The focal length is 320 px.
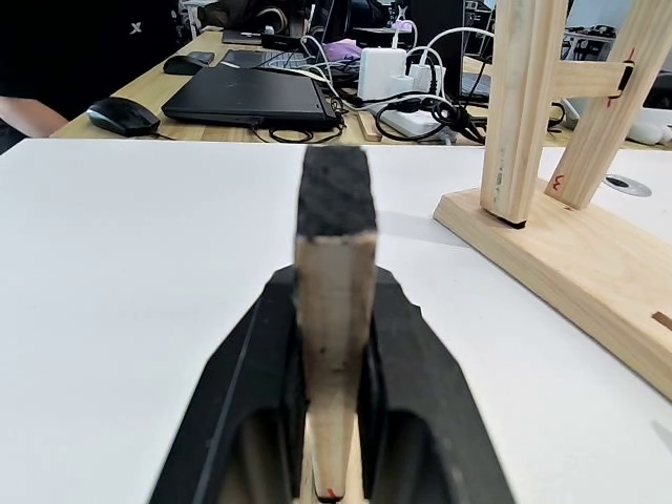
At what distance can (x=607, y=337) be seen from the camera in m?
0.20

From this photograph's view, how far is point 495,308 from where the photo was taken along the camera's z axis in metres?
0.23

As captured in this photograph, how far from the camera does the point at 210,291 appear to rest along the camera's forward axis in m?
0.21

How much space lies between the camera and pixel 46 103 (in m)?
0.68

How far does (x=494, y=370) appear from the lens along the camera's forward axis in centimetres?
18.6

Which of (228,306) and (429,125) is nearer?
(228,306)

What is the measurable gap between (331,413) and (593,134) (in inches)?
13.36

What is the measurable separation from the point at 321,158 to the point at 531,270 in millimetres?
231

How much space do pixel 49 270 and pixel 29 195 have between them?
12.2 cm

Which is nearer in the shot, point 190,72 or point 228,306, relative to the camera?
point 228,306

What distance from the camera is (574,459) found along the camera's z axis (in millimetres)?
151

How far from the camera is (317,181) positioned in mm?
57

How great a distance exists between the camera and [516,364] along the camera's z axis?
0.623ft

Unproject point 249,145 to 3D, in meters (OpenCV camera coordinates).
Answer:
(-0.109, -0.149, 0.414)

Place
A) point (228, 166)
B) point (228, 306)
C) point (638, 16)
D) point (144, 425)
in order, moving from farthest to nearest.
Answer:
point (228, 166), point (638, 16), point (228, 306), point (144, 425)

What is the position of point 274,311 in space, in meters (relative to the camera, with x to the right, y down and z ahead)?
(-0.013, 0.011, 0.071)

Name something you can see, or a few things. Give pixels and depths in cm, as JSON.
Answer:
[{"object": "thin wooden stick", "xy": [333, 306], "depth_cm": 5.7}]

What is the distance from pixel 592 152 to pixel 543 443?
10.07 inches
